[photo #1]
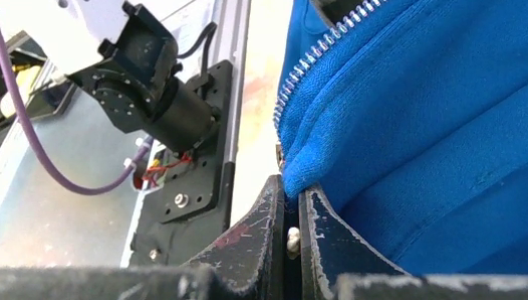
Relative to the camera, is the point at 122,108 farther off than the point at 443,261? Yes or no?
yes
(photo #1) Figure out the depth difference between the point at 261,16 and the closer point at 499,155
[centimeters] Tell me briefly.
Roughly 38.7 cm farther from the camera.
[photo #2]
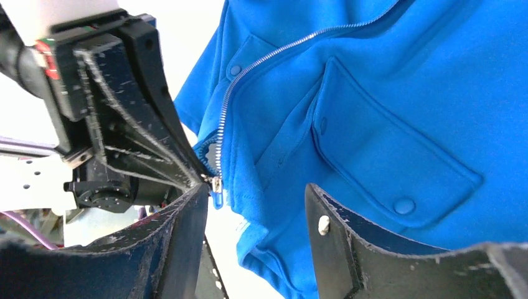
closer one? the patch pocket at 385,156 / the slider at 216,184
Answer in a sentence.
That's the slider.
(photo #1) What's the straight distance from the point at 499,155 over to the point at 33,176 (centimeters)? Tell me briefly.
approx 70.1 cm
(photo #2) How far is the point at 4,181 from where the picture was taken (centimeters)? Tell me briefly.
Close to 32.9 cm.
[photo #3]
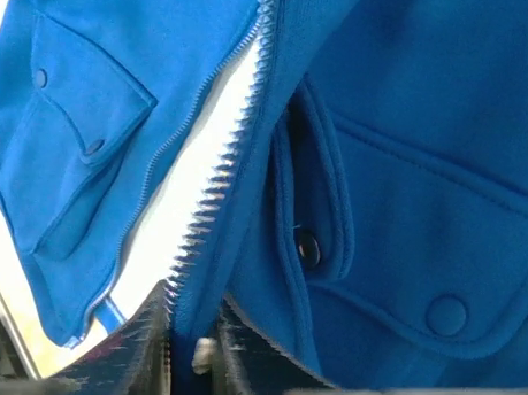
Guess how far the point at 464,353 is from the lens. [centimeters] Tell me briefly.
19.1 cm, roughly.
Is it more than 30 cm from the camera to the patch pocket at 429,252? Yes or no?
no
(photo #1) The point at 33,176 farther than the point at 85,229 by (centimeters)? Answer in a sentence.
That's about 17.7 cm.
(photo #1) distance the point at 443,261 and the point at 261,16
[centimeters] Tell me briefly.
42.3 cm
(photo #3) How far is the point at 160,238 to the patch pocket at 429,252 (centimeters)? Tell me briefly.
About 18.1 cm, straight-line.
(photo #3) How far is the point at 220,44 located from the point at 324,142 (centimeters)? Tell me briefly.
Close to 16.0 cm.
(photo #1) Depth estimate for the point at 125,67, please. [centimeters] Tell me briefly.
36.6 cm, roughly.
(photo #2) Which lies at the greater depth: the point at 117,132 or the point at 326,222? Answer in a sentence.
The point at 117,132 is the farther one.
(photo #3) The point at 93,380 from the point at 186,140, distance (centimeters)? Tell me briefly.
Somewhere around 26.2 cm.
